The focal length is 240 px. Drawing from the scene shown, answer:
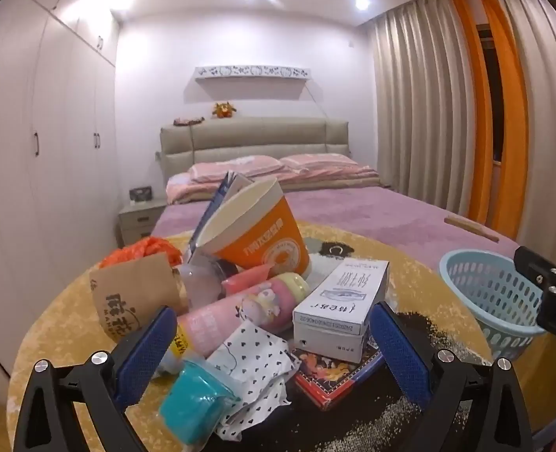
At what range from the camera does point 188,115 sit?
2.075m

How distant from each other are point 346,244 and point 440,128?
2059 millimetres

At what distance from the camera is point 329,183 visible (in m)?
1.798

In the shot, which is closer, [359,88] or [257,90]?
[257,90]

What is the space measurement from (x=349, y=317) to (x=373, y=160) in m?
2.992

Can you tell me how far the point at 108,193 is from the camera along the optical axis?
1743 mm

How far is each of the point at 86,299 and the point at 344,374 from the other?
0.338 meters

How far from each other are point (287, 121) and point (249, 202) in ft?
7.316

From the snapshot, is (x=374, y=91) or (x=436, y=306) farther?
(x=374, y=91)

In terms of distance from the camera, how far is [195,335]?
6.43 inches

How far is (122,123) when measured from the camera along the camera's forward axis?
1.887 meters

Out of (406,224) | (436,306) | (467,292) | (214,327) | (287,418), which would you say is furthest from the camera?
(406,224)

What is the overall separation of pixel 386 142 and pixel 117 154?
114.64 inches

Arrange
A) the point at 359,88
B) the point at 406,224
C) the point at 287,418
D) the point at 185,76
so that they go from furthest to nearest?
1. the point at 359,88
2. the point at 185,76
3. the point at 406,224
4. the point at 287,418

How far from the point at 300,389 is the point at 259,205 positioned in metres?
0.158

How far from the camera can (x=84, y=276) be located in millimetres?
304

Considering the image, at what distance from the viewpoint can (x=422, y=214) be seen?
1.187 metres

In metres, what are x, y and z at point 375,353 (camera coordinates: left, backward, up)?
(-0.078, -0.162, -0.101)

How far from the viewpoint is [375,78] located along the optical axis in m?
2.402

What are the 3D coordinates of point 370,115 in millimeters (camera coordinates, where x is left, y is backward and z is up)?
(-1136, -2604, 1377)

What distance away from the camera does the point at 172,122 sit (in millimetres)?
2045

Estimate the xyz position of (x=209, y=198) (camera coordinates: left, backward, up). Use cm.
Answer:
(46.1, -157.3, 18.6)

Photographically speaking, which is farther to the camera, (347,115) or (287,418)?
(347,115)
